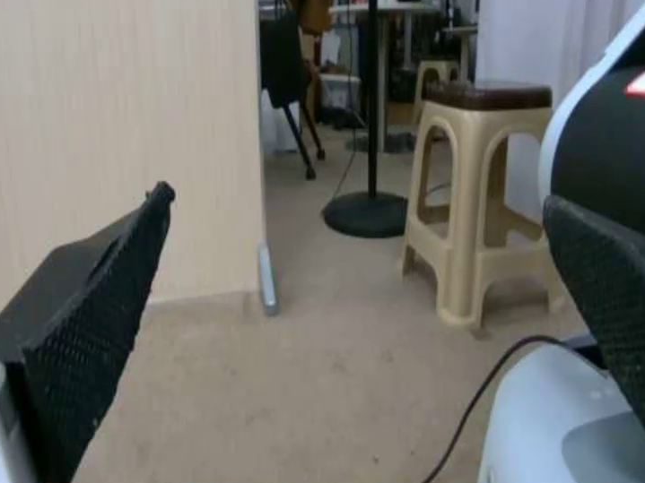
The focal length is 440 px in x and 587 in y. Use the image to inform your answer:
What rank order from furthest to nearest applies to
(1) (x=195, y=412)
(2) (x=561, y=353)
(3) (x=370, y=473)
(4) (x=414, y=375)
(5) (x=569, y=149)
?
(4) (x=414, y=375) → (1) (x=195, y=412) → (3) (x=370, y=473) → (2) (x=561, y=353) → (5) (x=569, y=149)

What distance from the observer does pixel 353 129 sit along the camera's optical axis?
324.2 cm

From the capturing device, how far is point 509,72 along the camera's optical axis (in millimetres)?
1454

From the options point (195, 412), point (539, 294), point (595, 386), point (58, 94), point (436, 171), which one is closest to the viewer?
point (595, 386)

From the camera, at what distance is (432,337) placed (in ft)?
3.497

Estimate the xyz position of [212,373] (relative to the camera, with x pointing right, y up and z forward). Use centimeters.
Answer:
(-24.0, -21.5, 96.3)

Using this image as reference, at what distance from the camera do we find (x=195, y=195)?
1166 mm

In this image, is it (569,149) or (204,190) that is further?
(204,190)

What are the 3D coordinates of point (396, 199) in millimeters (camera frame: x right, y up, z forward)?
(309, 134, 1826)

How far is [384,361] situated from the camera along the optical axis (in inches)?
39.03

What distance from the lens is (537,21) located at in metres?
1.357

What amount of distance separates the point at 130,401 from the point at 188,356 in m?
0.155

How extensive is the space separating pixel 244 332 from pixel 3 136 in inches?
26.78

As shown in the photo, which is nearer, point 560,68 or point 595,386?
point 595,386

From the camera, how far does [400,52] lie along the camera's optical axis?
4.061 meters

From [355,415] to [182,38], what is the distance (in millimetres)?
785

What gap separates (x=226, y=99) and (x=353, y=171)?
4.242 ft

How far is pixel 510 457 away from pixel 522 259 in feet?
2.389

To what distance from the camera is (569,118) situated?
363 mm

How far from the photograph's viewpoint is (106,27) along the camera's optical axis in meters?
1.033

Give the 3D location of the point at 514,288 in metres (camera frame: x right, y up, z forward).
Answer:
(0.563, -0.104, 1.276)

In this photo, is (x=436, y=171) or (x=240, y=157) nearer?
(x=240, y=157)

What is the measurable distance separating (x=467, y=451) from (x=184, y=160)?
2.752 ft
